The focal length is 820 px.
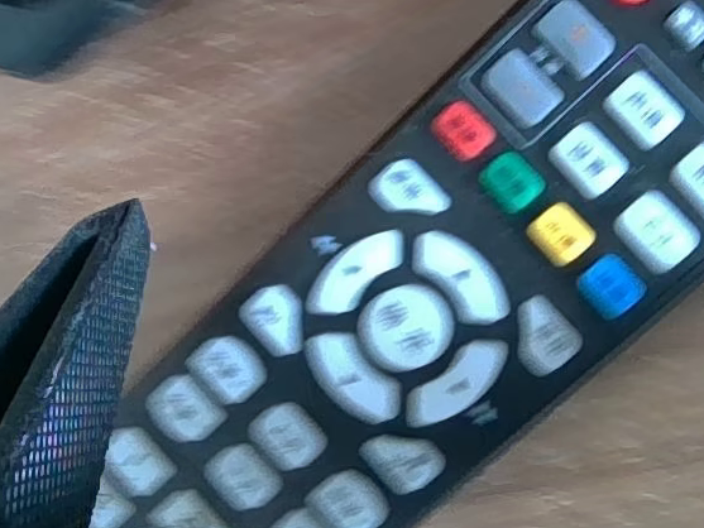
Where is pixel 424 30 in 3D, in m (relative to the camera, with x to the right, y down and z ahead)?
(0.013, -0.041, 0.145)

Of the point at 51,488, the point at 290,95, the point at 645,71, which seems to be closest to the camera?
the point at 51,488

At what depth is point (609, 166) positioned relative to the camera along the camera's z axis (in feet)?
0.385

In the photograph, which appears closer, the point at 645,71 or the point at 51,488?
the point at 51,488

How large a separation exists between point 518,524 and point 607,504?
0.017 m

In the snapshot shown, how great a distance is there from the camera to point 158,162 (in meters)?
0.161

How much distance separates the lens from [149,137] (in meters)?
0.160

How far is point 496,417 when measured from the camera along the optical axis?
12.8 centimetres

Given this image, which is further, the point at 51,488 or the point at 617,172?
the point at 617,172

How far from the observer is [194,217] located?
0.530 ft

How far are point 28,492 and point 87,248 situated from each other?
0.035 meters

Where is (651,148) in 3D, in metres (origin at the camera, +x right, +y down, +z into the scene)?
(0.043, -0.017, 0.115)

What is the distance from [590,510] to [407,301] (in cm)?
5.4

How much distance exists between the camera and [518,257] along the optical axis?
0.123 m

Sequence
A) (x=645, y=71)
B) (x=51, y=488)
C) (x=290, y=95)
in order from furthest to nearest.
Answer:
(x=290, y=95)
(x=645, y=71)
(x=51, y=488)

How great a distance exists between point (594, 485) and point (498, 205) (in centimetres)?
5.8

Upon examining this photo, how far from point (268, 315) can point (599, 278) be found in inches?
2.13

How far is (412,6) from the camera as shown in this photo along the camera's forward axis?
0.144 m

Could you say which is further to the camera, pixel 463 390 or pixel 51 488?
pixel 463 390

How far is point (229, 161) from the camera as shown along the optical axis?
15.7 cm

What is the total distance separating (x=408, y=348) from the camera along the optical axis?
131 millimetres

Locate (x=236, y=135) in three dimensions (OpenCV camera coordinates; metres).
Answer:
(-0.022, -0.024, 0.156)

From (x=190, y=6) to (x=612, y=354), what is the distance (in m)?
0.098
